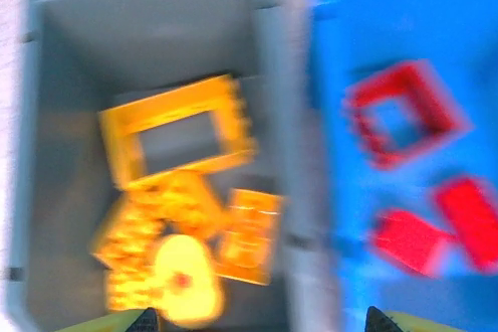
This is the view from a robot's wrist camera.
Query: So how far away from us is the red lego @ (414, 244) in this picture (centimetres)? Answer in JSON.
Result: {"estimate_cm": 25.8}
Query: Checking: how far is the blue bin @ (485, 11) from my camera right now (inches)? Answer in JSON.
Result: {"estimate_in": 10.3}
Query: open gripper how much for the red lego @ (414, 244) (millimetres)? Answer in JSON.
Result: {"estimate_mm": 45}
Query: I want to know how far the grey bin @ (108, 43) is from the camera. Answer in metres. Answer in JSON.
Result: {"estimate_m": 0.272}
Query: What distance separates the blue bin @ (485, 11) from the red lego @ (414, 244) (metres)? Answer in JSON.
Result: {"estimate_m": 0.165}
